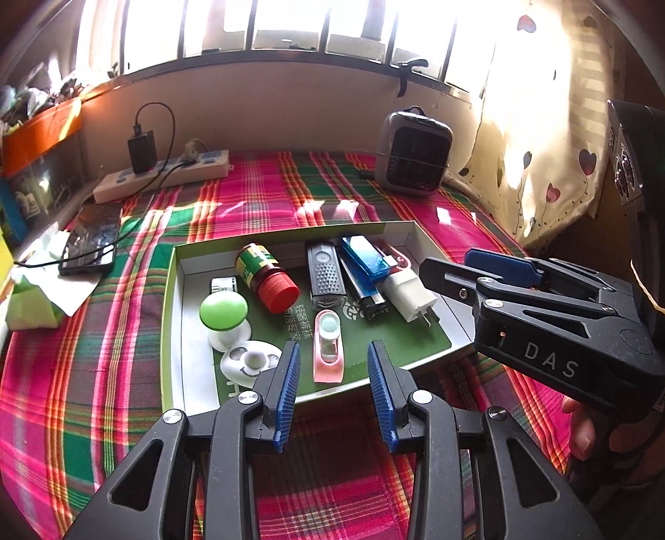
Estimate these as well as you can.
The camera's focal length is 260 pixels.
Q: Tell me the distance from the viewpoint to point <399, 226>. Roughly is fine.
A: Around 26 cm
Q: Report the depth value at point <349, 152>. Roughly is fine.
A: Around 51 cm
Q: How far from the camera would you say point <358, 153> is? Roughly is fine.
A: Around 51 cm
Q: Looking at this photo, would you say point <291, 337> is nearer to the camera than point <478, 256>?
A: No
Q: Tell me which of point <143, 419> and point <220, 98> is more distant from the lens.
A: Point <220, 98>
